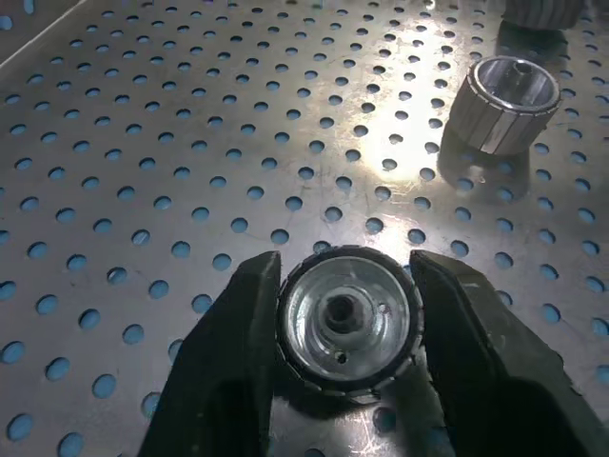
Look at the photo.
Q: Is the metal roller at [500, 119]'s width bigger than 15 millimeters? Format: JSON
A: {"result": true}
